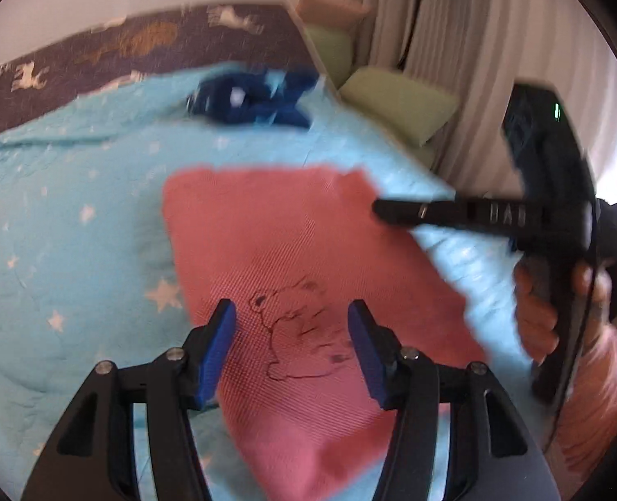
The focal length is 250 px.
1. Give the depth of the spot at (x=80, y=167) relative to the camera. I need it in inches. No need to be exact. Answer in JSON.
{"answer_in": 10}
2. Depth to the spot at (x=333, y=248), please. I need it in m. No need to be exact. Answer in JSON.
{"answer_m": 0.17}
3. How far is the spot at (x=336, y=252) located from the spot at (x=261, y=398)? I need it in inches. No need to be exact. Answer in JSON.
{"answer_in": 4}
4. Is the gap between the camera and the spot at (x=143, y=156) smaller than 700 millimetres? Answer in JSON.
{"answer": true}
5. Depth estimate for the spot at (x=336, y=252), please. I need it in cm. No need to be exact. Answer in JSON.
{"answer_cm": 16}
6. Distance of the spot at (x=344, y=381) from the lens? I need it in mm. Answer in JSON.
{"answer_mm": 107}
